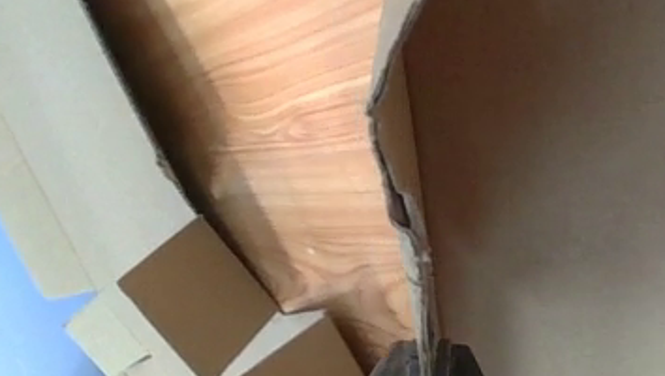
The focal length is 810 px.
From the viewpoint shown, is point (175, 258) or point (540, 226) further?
point (175, 258)

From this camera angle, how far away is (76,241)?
58.3cm

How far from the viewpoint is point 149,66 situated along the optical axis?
14.09 inches

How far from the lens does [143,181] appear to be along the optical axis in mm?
411

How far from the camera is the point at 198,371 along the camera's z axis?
0.322 metres

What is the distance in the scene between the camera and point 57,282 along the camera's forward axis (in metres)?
0.604

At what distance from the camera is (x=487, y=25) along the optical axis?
190 mm

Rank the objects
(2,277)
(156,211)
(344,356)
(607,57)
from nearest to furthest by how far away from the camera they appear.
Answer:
(607,57), (344,356), (156,211), (2,277)

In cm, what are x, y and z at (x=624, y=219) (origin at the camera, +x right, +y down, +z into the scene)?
(6.9, 0.7, 18.3)

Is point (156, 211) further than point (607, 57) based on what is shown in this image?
Yes

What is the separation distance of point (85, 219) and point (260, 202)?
23.7 centimetres

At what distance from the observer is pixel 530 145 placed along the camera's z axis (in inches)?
7.68

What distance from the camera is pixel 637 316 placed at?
0.191 m

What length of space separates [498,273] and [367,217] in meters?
0.063

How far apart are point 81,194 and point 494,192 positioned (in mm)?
363

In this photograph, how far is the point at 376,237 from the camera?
27.4cm

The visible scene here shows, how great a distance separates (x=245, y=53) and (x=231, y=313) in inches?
4.55

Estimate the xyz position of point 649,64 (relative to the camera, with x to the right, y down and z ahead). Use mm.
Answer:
(65, -25, 161)

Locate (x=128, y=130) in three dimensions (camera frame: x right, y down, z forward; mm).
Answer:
(-94, -26, 394)

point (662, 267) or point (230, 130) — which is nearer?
point (662, 267)

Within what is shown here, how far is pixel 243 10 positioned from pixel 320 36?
0.133ft

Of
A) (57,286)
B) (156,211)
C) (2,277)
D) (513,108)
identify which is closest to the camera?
(513,108)

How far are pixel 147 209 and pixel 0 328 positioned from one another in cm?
29.0
